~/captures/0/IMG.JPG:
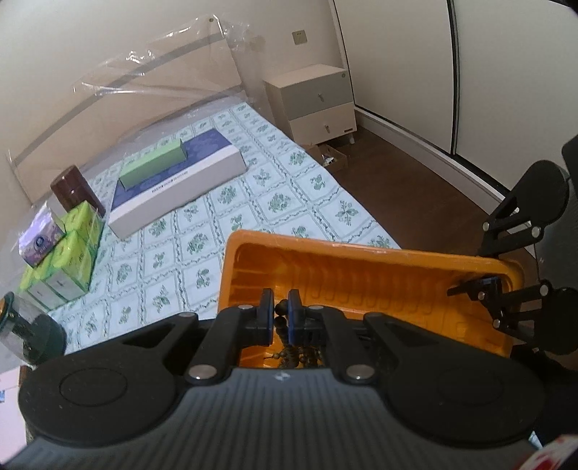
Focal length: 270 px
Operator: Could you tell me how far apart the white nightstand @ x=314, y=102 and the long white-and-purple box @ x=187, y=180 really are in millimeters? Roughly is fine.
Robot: 983
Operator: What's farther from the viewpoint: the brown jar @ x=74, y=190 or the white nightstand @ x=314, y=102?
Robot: white nightstand
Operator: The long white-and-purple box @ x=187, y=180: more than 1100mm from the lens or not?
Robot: no
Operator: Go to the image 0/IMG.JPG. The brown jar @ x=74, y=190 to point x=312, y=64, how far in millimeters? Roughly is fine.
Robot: 1471
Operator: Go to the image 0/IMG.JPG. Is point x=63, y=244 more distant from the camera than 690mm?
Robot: no
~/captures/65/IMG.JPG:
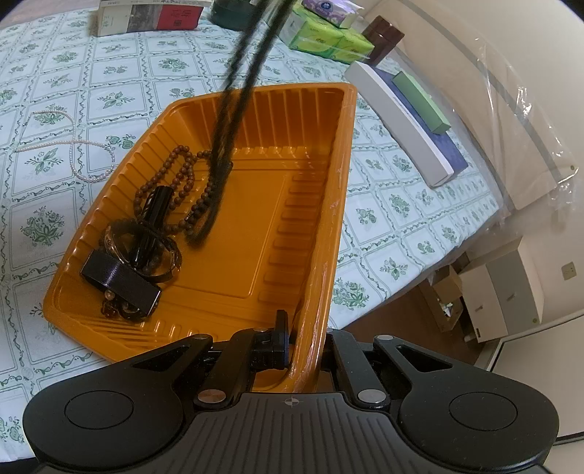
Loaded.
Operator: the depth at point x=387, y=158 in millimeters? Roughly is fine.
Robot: 490
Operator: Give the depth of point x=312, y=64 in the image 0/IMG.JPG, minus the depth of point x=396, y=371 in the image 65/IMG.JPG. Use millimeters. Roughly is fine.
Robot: 1379
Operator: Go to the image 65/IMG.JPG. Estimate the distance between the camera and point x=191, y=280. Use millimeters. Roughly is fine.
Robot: 201
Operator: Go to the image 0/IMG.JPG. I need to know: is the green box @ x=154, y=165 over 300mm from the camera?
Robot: yes
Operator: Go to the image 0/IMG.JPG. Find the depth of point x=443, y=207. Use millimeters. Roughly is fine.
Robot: 1033
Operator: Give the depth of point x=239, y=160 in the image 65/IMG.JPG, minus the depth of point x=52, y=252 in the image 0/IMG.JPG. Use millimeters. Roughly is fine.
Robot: -198
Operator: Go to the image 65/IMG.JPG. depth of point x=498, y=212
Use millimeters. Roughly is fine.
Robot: 829
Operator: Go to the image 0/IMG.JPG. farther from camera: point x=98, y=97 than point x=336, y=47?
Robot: no
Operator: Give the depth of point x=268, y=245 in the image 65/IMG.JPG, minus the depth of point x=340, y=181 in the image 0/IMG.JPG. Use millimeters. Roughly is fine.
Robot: -1105
